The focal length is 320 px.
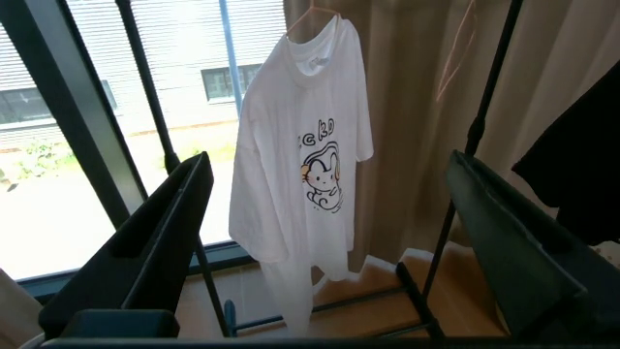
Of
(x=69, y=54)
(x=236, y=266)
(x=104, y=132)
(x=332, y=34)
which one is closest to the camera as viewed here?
(x=332, y=34)

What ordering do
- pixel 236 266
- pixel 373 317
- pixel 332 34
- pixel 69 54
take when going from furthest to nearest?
pixel 236 266, pixel 373 317, pixel 69 54, pixel 332 34

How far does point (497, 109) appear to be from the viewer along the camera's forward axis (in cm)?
103.9

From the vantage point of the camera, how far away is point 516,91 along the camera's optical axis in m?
1.00

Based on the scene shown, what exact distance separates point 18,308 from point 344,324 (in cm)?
111.5

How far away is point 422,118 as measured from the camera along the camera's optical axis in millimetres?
957

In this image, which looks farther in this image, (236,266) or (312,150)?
(236,266)

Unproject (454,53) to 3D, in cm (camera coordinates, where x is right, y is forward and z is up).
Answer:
(38.1, 82.8, 31.4)

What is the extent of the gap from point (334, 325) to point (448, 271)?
1.897 feet

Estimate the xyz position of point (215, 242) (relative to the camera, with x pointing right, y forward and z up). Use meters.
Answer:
(-0.458, 1.563, -0.337)

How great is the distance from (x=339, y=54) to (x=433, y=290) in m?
1.10

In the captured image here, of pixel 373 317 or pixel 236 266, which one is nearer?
pixel 373 317

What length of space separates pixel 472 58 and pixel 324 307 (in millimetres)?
1014

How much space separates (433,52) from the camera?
0.84 meters

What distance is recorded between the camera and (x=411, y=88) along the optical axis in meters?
0.93

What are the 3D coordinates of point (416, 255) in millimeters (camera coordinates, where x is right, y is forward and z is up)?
(500, 1482, -378)

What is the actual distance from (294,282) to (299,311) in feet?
0.46

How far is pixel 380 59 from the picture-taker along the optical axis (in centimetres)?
81.7

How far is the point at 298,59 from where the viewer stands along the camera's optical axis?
0.55 m

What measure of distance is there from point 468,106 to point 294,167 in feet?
2.29

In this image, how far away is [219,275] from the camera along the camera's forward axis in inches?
60.29

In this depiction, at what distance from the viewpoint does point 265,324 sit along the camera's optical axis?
1307 millimetres

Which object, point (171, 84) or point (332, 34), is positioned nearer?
point (332, 34)
